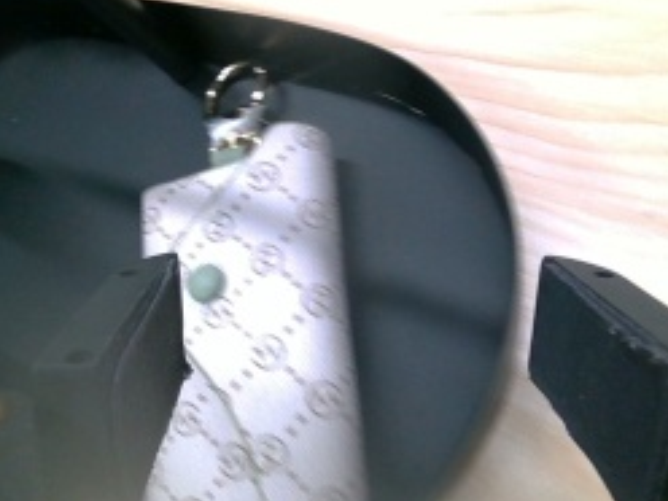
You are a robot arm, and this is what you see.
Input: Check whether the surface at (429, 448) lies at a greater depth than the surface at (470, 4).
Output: Nope
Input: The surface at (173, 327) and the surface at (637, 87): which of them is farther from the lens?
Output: The surface at (637, 87).
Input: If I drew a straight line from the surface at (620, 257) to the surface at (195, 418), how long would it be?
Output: Somewhere around 4.6 inches.
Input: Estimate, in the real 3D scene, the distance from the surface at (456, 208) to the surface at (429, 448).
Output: The distance is about 2.6 inches.
